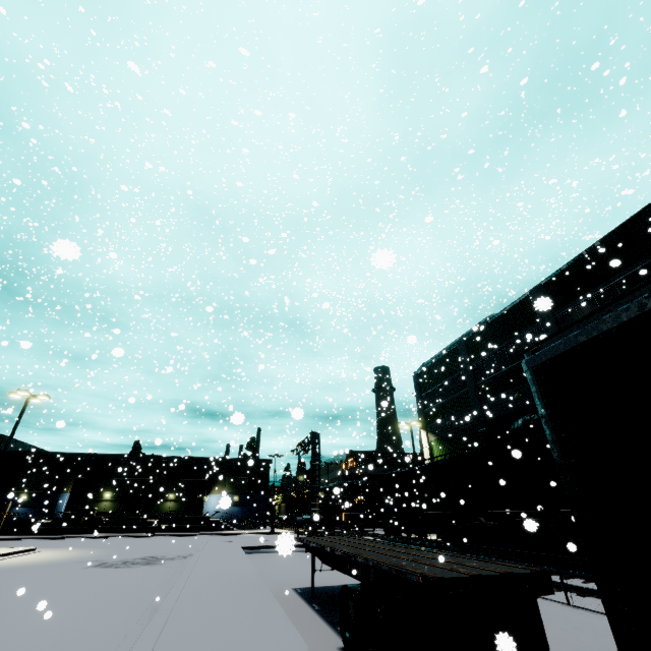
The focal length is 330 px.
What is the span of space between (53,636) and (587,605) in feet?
40.2

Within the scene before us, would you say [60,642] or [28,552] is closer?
[60,642]

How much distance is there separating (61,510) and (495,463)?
198 ft

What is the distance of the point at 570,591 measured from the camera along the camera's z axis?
26.9 feet

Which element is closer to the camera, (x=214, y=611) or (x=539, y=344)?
(x=539, y=344)

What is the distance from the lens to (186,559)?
1795cm

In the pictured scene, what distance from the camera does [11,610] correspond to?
8.84 m

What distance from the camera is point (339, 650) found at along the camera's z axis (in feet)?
21.8

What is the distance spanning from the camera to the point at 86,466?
51438mm

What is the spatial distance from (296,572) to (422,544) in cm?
1086

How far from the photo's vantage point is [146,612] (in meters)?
8.22

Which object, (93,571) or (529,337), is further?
(93,571)

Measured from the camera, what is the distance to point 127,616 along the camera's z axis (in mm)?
8195

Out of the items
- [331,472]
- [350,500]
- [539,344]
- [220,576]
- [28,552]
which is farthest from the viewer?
[331,472]

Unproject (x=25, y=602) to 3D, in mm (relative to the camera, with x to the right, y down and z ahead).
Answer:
(-8894, 8230, 9664)

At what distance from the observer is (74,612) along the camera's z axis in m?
8.59

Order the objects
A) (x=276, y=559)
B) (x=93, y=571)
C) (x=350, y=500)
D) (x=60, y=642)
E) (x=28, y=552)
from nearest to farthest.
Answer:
1. (x=60, y=642)
2. (x=93, y=571)
3. (x=276, y=559)
4. (x=28, y=552)
5. (x=350, y=500)

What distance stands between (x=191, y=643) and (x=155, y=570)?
12530mm

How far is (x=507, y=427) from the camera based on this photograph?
22672 millimetres

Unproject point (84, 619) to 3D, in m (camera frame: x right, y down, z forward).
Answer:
(-5.91, 7.24, 8.00)

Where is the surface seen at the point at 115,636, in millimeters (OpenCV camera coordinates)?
(-4454, 6590, 6902)

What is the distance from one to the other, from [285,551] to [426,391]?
32.4 metres

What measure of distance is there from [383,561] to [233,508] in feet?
187
